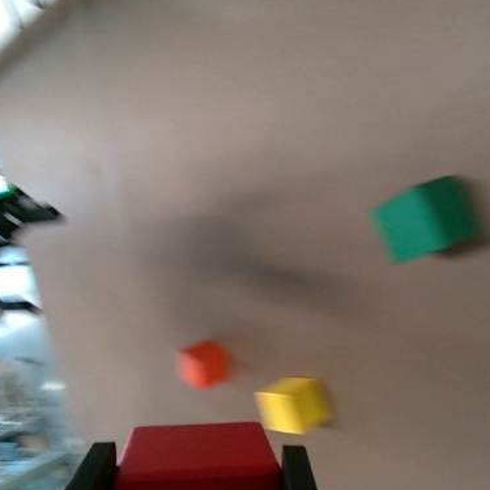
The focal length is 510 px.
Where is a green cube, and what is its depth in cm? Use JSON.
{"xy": [431, 217], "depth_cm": 35.8}
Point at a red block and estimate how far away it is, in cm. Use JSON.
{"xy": [201, 363], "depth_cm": 71.0}
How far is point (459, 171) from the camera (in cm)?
38.2
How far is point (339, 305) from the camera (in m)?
0.525
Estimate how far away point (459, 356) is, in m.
0.429
